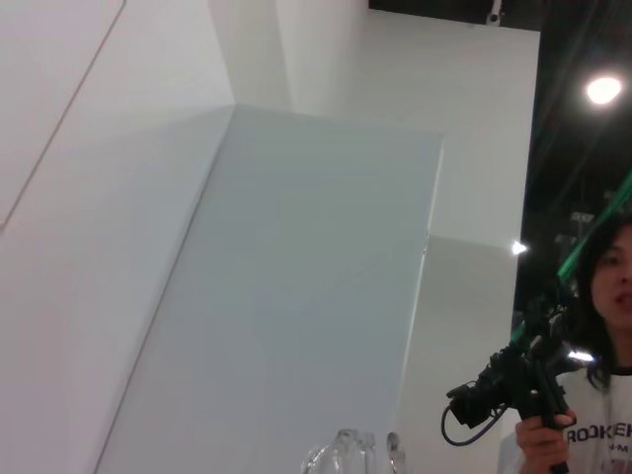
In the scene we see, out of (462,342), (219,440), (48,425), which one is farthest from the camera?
(462,342)

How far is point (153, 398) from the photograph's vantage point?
0.858 m

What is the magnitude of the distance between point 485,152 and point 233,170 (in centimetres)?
136.9

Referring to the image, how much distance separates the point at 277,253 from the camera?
95.3 centimetres

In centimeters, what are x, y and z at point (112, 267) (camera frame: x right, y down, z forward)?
(-25.3, 3.6, 77.5)

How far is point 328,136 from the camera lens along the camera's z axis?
1.053 m

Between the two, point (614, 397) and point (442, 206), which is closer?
point (614, 397)

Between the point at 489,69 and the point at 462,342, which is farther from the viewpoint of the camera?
the point at 489,69

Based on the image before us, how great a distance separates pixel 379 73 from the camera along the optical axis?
7.723 ft

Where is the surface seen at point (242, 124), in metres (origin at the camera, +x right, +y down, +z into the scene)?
(-0.120, -0.205, 1.076)

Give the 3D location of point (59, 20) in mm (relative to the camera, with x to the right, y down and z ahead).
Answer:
(-242, -212, 588)

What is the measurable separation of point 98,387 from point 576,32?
3.303 meters

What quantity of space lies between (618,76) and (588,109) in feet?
0.975

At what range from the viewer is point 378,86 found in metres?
2.324

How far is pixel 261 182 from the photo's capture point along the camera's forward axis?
1017 millimetres

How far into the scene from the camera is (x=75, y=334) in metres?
0.720

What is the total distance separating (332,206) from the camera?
988mm

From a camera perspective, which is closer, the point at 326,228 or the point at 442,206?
the point at 326,228

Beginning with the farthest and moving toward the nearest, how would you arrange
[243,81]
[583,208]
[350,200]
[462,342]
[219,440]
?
[583,208]
[462,342]
[243,81]
[350,200]
[219,440]

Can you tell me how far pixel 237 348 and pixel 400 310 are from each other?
24.9 cm

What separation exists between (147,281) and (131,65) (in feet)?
1.020

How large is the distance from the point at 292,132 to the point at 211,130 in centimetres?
14.2

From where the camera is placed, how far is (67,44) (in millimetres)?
606
